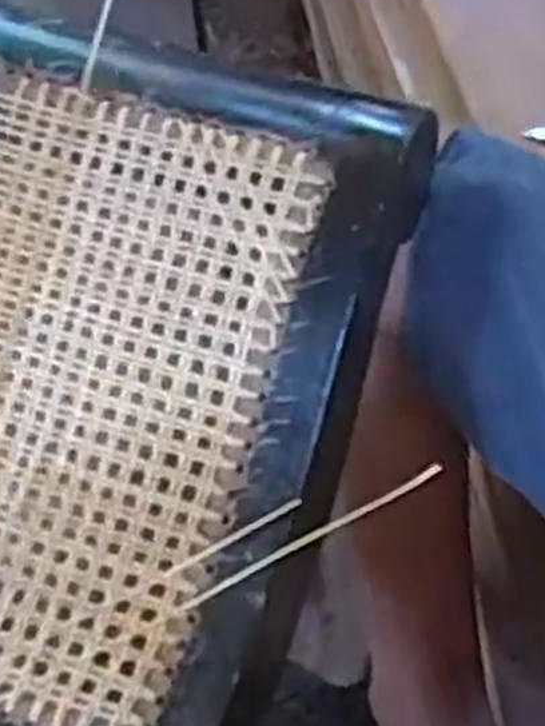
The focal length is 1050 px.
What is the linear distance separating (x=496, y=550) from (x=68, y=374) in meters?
0.34

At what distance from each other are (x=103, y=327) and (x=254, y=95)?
155 mm

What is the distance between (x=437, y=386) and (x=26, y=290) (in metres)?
0.25

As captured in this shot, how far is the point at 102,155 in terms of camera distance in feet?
1.85

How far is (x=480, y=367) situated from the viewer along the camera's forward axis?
62.6cm

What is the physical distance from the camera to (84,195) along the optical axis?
22.32 inches

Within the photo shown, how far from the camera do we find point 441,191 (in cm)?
61.0

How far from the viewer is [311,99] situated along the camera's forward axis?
583 millimetres

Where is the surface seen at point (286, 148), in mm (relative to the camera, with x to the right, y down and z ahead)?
(7, -111, 537)

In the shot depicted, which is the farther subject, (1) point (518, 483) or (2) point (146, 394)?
(1) point (518, 483)

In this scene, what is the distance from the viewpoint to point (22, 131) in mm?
575

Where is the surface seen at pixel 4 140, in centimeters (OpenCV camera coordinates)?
(-14.6, -12.2, 57.7)

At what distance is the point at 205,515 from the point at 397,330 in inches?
6.94

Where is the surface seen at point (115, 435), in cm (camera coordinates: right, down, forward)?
(-8.0, 3.5, 56.4)

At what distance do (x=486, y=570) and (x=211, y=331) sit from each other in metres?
0.33

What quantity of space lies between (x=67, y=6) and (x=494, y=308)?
3.121 feet

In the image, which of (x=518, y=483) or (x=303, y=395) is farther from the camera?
(x=518, y=483)

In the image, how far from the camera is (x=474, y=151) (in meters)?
0.62

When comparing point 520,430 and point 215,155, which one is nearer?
point 215,155

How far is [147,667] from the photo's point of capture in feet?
1.80

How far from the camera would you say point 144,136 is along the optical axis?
0.56 metres
